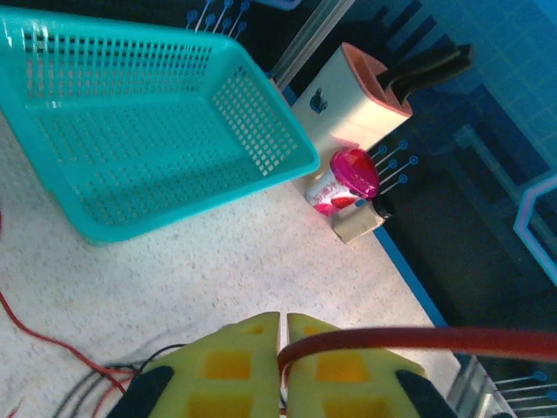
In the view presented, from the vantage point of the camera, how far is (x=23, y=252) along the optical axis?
1.057 ft

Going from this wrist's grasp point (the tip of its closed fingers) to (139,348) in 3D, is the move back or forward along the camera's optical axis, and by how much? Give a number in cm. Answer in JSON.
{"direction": "forward", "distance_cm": 24.5}

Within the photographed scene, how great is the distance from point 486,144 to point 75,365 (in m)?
0.653

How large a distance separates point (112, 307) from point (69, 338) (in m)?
0.045

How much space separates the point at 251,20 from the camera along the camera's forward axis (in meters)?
0.623

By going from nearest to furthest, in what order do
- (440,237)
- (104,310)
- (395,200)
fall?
1. (104,310)
2. (440,237)
3. (395,200)

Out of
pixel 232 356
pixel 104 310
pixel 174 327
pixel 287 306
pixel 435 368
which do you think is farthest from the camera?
pixel 435 368

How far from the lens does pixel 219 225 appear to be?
1.552 ft

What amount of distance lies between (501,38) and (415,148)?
214 millimetres

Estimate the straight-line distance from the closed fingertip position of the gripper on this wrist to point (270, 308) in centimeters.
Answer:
37.2

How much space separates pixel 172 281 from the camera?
0.394 metres

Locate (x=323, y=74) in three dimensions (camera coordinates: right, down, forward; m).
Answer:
(0.075, -0.223, 0.563)

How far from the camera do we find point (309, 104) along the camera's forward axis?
58.9 cm

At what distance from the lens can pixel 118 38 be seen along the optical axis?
1.343ft

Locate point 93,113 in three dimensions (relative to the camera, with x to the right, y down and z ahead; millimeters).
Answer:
(-244, -125, 444)

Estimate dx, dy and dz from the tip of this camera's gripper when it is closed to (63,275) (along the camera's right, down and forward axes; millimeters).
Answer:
(-214, 32, 239)

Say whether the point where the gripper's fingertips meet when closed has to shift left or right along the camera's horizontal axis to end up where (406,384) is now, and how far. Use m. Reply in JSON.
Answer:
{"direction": "right", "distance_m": 0.021}

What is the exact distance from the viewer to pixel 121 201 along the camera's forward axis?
1.322ft

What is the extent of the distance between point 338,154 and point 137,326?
0.379 m

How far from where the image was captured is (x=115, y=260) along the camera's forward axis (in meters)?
0.368

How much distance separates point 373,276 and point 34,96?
56.9 cm

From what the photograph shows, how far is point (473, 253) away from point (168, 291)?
54.7 cm

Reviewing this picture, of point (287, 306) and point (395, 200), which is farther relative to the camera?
point (395, 200)

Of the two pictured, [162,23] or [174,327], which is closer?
[174,327]

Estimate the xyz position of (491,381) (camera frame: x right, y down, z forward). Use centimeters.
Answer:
(41.3, 33.6, 65.0)

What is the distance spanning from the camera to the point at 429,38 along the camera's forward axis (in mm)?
592

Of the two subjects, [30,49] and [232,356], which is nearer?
[232,356]
